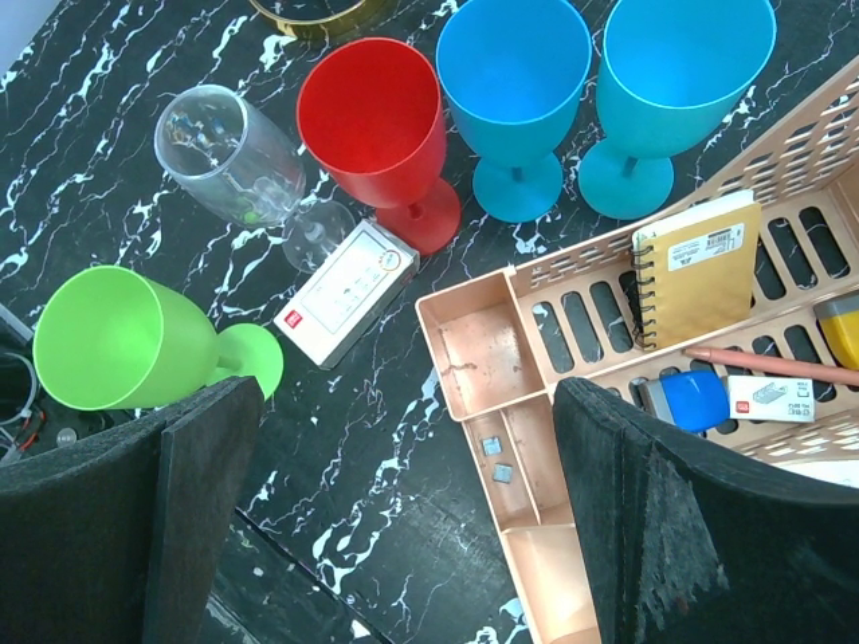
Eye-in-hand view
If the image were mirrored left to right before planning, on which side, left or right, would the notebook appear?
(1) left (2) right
1
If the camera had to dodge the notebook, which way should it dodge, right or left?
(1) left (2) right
1
